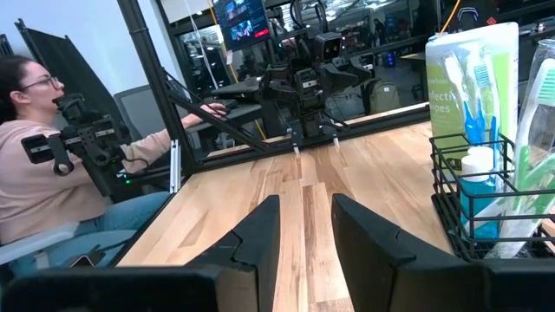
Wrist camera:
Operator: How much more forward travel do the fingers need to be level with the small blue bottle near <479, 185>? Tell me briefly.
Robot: 5.9 inches.
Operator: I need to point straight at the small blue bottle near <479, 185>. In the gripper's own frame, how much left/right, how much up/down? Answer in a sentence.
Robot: Move 7.1 inches right and 2.7 inches down.
